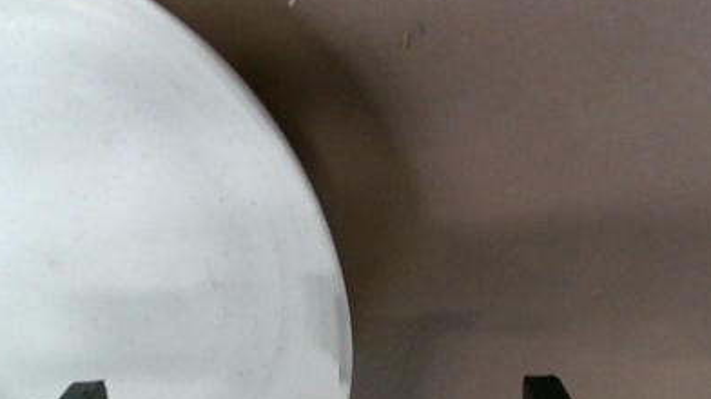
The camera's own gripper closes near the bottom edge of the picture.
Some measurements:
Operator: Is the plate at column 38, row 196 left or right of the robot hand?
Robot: left
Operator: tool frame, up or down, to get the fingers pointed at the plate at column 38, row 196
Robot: up
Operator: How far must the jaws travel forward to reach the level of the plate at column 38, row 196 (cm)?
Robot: 5.0 centimetres
